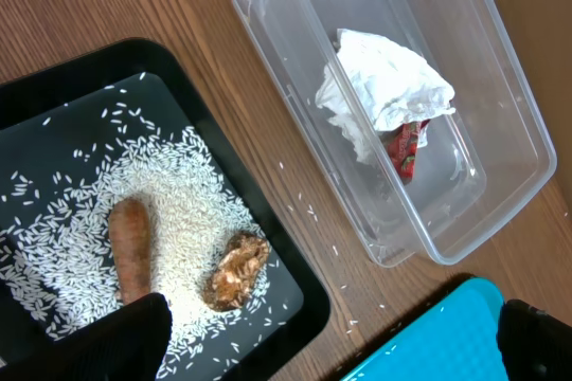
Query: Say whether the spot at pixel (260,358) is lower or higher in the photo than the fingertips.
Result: lower
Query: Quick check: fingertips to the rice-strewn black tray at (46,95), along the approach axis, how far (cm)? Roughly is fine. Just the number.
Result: 17
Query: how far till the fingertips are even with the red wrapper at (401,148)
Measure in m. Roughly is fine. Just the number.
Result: 0.26
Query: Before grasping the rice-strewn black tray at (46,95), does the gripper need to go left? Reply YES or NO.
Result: YES
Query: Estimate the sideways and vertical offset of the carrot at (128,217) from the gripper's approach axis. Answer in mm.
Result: left: 149, down: 53
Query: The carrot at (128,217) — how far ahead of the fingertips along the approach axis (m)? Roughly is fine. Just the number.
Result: 0.14
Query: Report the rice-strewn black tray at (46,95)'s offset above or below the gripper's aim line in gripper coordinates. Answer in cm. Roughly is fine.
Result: up: 3
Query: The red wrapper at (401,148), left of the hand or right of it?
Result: right
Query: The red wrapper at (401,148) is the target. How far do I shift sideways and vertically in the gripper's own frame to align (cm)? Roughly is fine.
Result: right: 7, down: 4
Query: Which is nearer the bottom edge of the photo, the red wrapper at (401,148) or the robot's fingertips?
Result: the robot's fingertips
